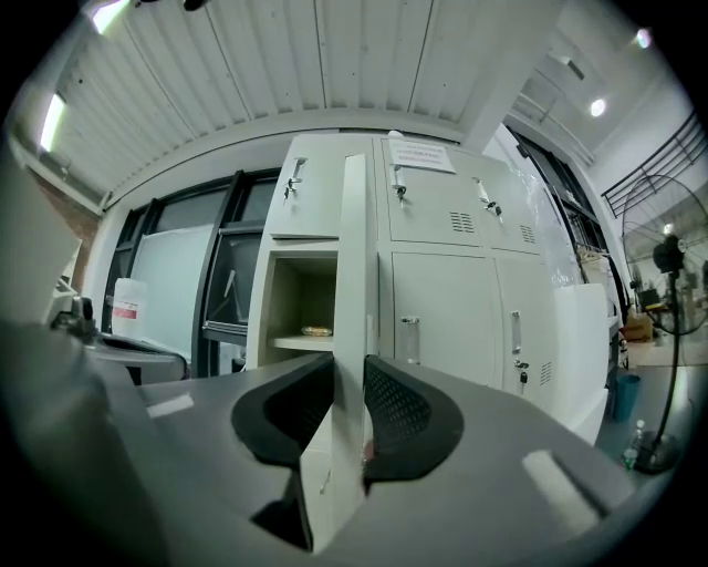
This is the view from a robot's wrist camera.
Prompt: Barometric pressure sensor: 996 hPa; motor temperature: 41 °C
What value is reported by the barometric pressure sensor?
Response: The barometric pressure sensor reports 996 hPa.

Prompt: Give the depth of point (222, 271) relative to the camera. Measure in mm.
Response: 1208 millimetres

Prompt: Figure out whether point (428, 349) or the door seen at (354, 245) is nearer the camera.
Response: the door seen at (354, 245)

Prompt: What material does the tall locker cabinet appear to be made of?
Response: Painted metal

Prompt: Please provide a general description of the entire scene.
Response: The photograph is a wide-angle view of an indoor space, with a light-coloured locker cabinet at the centre and a dark gripper in the foreground. One lower compartment of the cabinet is open and holds a small item. Dark-framed windows stand to the left, and a black fan on a stand is visible to the right.

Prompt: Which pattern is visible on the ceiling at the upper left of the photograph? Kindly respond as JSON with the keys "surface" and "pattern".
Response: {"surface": "ceiling", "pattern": "parallel ridges"}

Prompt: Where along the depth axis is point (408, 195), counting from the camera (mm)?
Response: 421 millimetres

